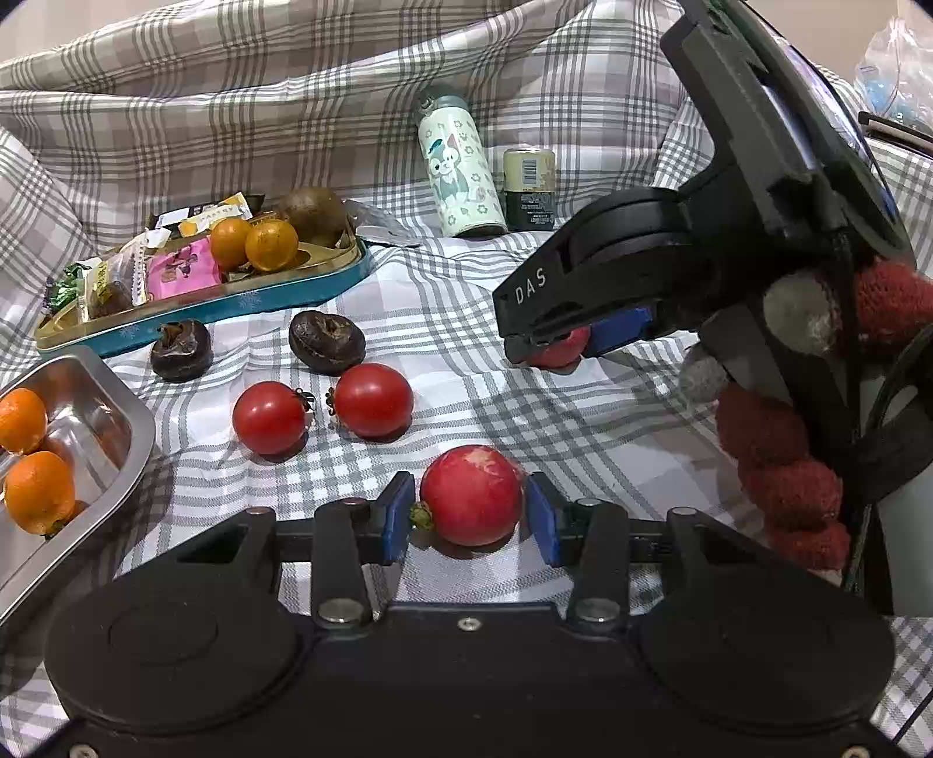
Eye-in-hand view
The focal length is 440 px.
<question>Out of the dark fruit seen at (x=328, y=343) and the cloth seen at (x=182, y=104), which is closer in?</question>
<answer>The dark fruit.</answer>
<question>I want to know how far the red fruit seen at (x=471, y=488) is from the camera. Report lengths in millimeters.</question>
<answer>133 mm.</answer>
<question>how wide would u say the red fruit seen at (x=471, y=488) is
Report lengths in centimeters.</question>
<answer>3.1 cm.</answer>
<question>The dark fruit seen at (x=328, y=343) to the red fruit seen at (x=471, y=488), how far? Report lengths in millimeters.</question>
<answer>132 mm.</answer>
